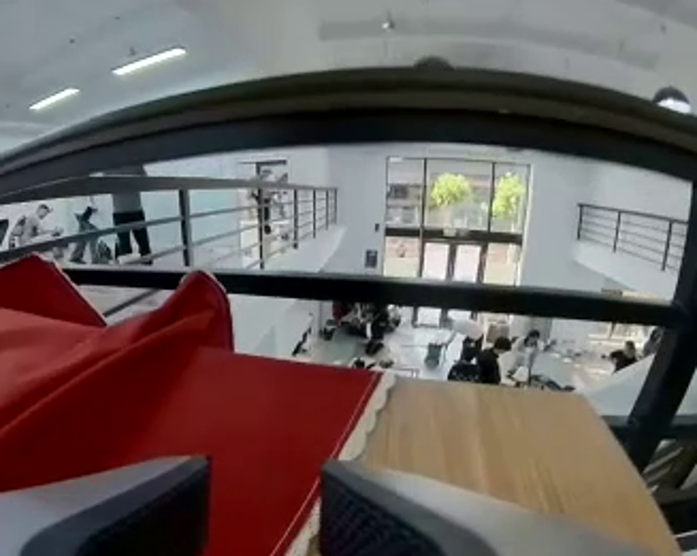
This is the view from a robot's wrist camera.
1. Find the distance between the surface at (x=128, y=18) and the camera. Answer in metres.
3.153 m
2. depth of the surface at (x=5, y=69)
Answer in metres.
2.970 m
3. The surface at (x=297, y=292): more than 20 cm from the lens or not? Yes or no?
Yes
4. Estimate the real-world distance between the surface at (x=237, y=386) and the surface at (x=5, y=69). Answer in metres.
7.092 m
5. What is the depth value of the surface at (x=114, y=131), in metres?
0.329 m
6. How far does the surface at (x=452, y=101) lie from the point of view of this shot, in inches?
12.0 in
